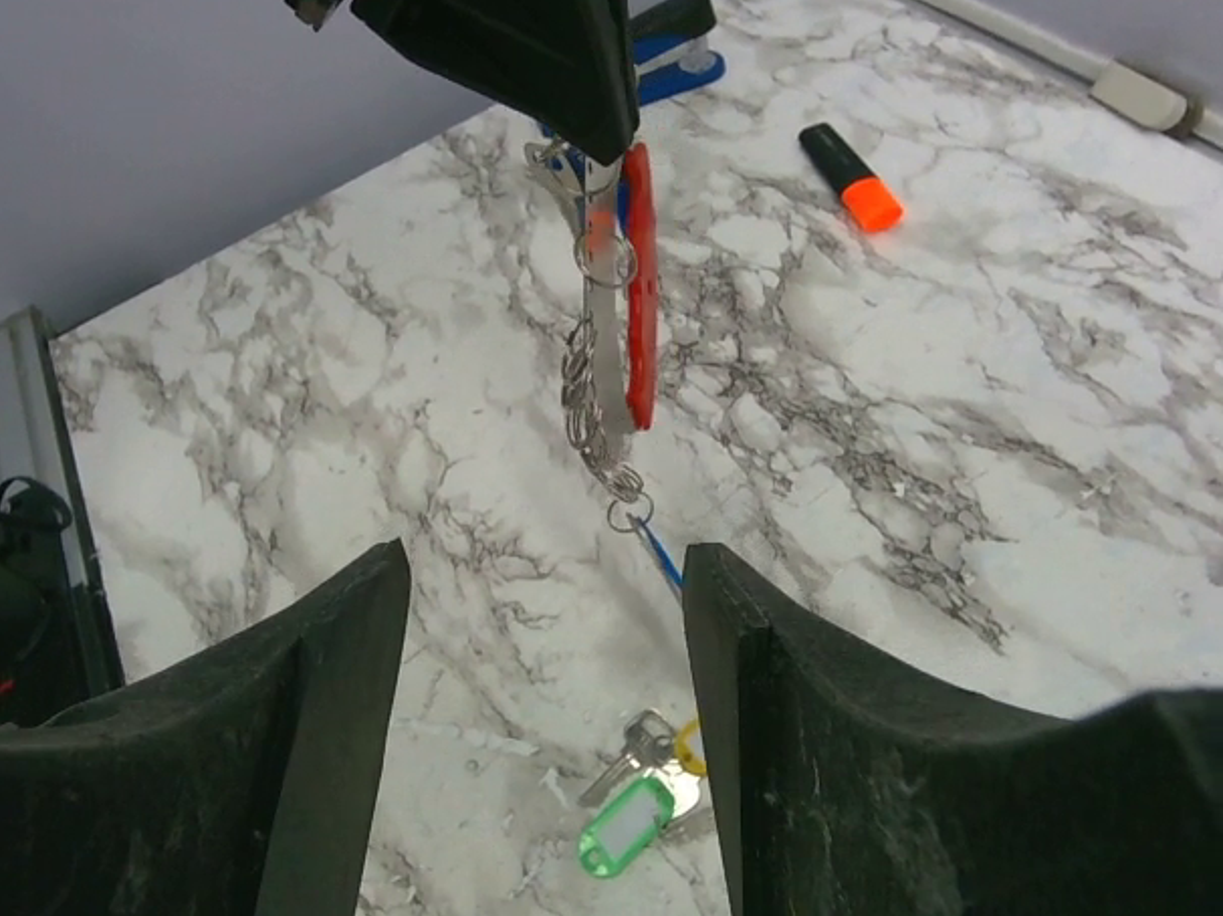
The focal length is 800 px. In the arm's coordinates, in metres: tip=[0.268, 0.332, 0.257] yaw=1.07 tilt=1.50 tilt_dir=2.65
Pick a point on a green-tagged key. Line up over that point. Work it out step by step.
Green-tagged key: pixel (624, 828)
Going straight down, the gripper lands at: (657, 811)
Offset right in the picture ≈ -0.015 m
Offset up in the picture ≈ -0.006 m
Picture right, in the arm's axes = (cos(yaw), sin(yaw)) = (cos(1.07), sin(1.07)) = (0.480, 0.877)
Picture up, in the arm's axes = (-sin(yaw), cos(yaw)) = (-0.877, 0.480)
Move = offset right × picture right + offset up × picture up = -0.015 × (0.480, 0.877) + (-0.006) × (-0.877, 0.480) = (-0.002, -0.016) m
New position = tip + move = (0.268, 0.332) + (-0.002, -0.016) = (0.266, 0.316) m
Length of the move = √((-0.002)² + (-0.016)²) = 0.016 m
Lined up to begin with (within 0.02 m)? 0.016 < 0.02, so yes
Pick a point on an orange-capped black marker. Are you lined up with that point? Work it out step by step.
Orange-capped black marker: pixel (870, 202)
Going straight down, the gripper lands at: (657, 811)
Offset right in the picture ≈ 0.161 m
Offset up in the picture ≈ 0.340 m
Picture right, in the arm's axes = (cos(yaw), sin(yaw)) = (cos(1.07), sin(1.07)) = (0.480, 0.877)
Picture up, in the arm's axes = (-sin(yaw), cos(yaw)) = (-0.877, 0.480)
Move = offset right × picture right + offset up × picture up = 0.161 × (0.480, 0.877) + 0.340 × (-0.877, 0.480) = (-0.221, 0.304) m
New position = tip + move = (0.268, 0.332) + (-0.221, 0.304) = (0.047, 0.636) m
Length of the move = √((-0.221)² + 0.304²) = 0.376 m
Lined up (within 0.02 m)? 0.376 ≥ 0.02, so no
